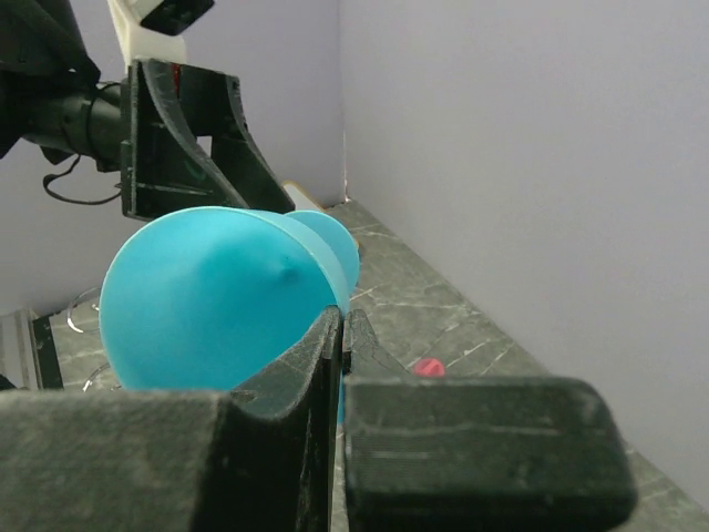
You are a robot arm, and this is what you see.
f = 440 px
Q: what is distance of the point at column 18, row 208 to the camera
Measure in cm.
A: 72.1
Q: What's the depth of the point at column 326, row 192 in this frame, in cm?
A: 110.1
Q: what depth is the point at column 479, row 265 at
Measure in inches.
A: 32.0
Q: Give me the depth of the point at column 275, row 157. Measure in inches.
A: 37.5
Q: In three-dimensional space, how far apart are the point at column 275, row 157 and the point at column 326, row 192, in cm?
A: 18.6
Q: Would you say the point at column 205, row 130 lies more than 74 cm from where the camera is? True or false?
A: False.
